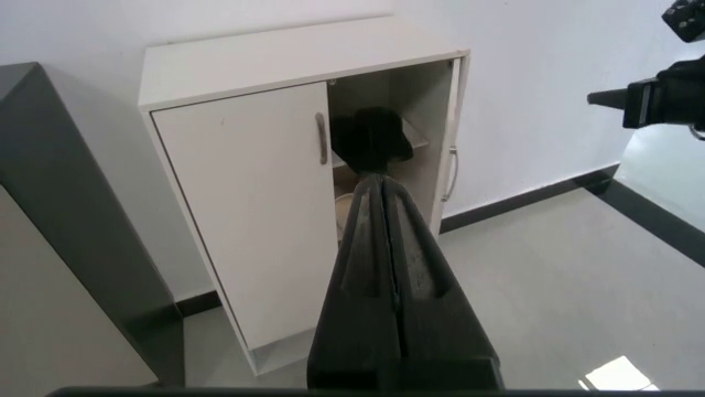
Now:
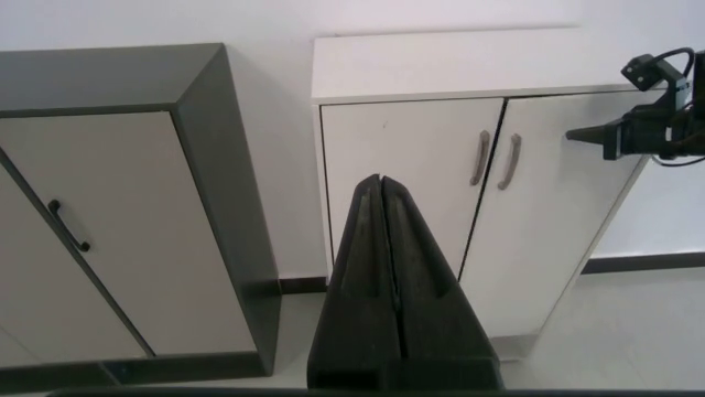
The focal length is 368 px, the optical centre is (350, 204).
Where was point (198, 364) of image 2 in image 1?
out of view
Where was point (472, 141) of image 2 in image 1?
[310, 124]
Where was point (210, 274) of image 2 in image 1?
[78, 311]
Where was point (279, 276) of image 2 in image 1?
[174, 299]
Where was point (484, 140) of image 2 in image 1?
[320, 122]
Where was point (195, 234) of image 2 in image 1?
[44, 272]
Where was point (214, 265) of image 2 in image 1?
[79, 301]
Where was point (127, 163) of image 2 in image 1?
out of view
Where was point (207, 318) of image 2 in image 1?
[89, 360]
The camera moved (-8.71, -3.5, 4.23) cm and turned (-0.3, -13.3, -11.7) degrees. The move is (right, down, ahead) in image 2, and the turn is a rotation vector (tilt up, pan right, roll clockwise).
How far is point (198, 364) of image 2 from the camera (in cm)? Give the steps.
Same point in image 1: out of view, so can't triangulate
Depth by eye ~ 107.2 cm
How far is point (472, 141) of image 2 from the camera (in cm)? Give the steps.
Same point in image 1: (310, 124)
Lens distortion: small
Corrected for the turn = (310, 124) rotated by (0.3, 13.3, 11.7) degrees = (413, 124)
Shift in x = 413 - 472 = -59 px
Pixels from centre = 413 - 350 = 63 px
Depth = (focal length * move right - pixels from centre * move ahead) / shift = (368 * (-8.71) - 63 * 4.23) / (-59) = (-3205.28 - 266.49) / (-59) = -3471.77 / (-59) = 58.8 cm
